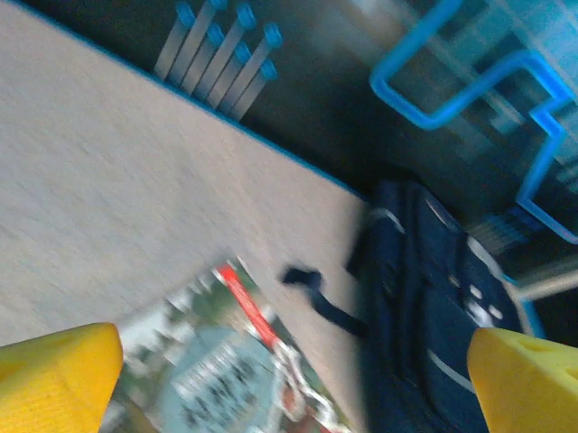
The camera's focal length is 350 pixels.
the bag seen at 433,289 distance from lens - 44.3 centimeters
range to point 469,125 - 50.2 centimeters
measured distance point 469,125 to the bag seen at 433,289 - 24.2 centimeters
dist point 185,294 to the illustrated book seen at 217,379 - 7.8 centimeters
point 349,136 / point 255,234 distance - 22.1 centimeters
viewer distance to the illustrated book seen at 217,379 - 29.5 centimeters
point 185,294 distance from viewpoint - 31.6 centimeters
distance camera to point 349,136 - 52.1 centimeters
